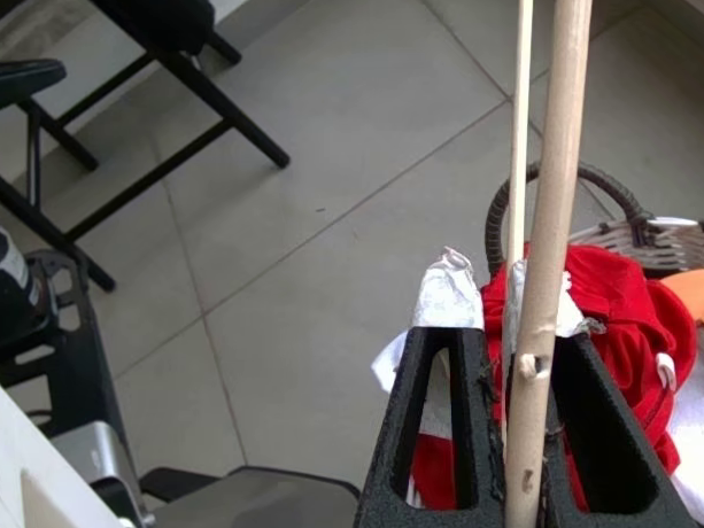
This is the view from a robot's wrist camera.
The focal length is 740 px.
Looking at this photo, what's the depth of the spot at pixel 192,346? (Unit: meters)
about 1.247 m
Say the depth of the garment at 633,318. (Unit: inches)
about 16.8 in
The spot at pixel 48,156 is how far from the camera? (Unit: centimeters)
about 179.1 cm
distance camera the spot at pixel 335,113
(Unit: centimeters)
about 136.4 cm
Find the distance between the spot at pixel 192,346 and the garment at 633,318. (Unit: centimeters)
about 92.9 cm
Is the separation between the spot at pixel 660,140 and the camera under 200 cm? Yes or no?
yes
